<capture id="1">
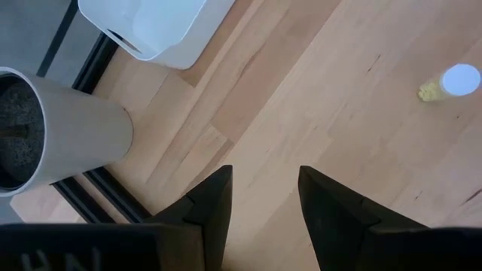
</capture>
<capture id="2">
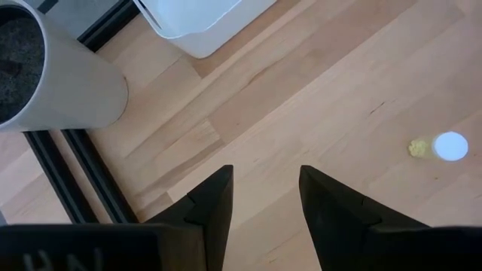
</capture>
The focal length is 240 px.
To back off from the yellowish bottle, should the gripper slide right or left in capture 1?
Left

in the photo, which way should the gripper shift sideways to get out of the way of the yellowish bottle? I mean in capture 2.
Left

